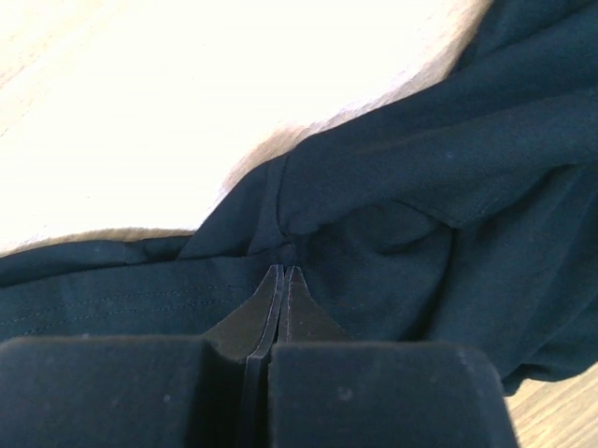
**how far between the point at (457,52) and the point at (6,144)
In cm, please. Digits only.**
20.1

**distance camera the point at (109,23)
In cm, please. Digits only.**
14.6

**Give me the range from the camera to the point at (6,144). In cm, please. Digits only.**
15.4

**Between the point at (381,183) and the point at (185,216), what's closest to the camera?**
point at (381,183)

**Say the depth of the point at (569,41). In cm, please. Digits only.**
14.9

